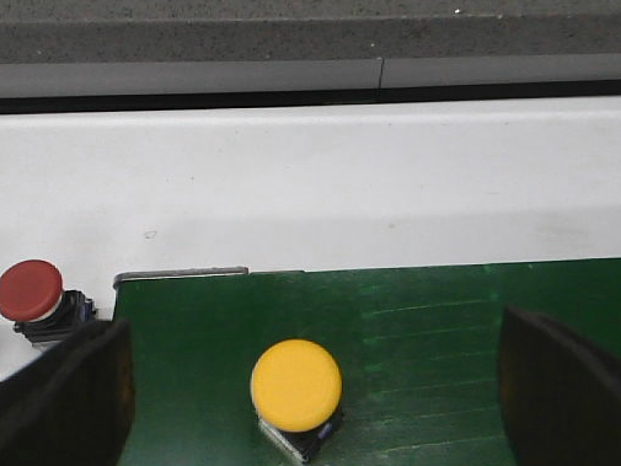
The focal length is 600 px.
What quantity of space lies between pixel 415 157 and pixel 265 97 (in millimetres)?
137

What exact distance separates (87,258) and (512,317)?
1.256ft

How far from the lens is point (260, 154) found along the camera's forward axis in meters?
0.48

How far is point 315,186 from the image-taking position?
46.4 cm

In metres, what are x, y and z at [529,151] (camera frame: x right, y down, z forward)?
(0.173, -0.064, 0.476)

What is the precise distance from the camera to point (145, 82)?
1.587 feet

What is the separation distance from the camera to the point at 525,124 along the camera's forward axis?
0.49 metres

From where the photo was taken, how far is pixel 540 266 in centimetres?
35.3

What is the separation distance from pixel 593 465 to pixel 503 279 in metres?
0.28

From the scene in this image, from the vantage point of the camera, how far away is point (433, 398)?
1.047 feet

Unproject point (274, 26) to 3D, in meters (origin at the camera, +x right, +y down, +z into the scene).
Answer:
(-0.025, -0.145, 0.421)

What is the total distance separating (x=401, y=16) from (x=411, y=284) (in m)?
0.19

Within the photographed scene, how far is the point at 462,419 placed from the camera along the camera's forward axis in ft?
1.03

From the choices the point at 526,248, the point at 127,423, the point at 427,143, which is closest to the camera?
the point at 127,423

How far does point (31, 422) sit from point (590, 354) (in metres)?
0.07

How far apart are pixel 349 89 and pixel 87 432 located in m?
0.44

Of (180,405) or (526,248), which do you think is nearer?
(180,405)

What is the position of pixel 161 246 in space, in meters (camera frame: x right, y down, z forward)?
(-0.108, 0.010, 0.440)

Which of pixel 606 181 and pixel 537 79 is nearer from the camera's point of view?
pixel 606 181

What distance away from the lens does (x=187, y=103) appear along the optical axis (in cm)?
50.7

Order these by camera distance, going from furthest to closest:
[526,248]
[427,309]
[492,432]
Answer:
[526,248]
[427,309]
[492,432]

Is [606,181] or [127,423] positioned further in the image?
[606,181]

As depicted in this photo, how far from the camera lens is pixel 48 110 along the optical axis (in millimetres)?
507
